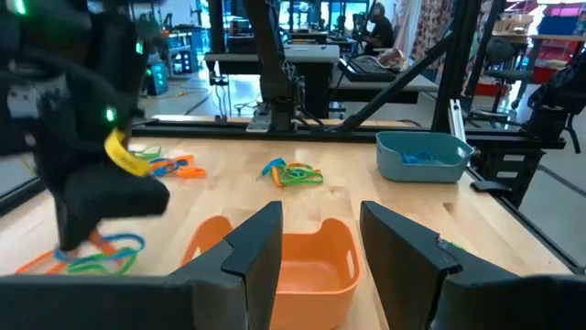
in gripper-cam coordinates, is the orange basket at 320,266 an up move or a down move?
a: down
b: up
a: down
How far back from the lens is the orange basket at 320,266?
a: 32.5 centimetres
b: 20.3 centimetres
a: 32.5 centimetres
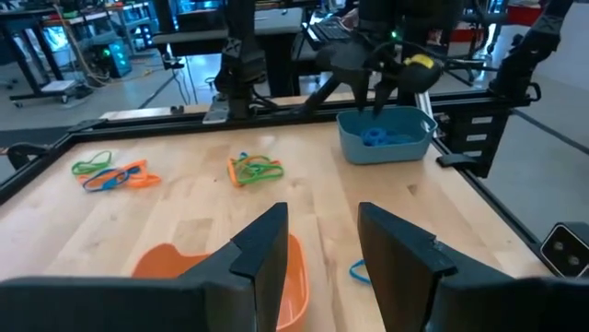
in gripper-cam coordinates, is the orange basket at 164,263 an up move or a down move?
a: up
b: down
b: down
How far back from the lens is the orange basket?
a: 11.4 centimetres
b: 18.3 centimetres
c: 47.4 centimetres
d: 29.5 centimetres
d: 29.5 centimetres
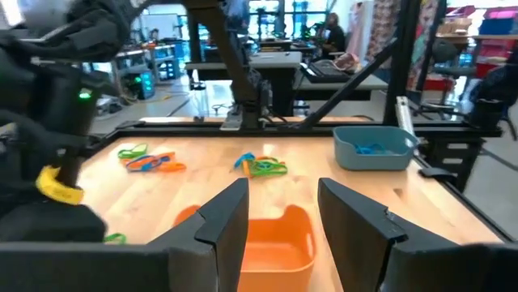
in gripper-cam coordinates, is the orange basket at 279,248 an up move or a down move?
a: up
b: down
b: down
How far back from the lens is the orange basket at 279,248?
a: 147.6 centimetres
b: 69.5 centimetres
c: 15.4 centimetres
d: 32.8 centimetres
d: 32.8 centimetres
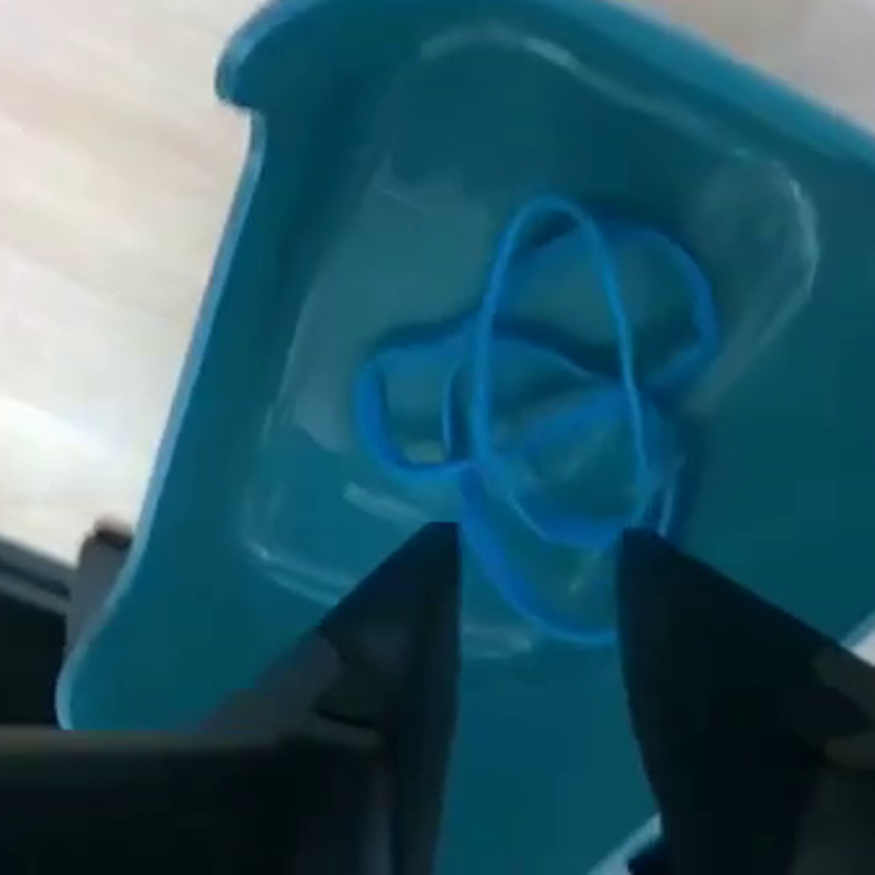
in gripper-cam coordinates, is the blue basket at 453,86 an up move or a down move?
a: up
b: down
a: up
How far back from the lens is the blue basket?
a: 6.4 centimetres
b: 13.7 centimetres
b: 13.7 centimetres
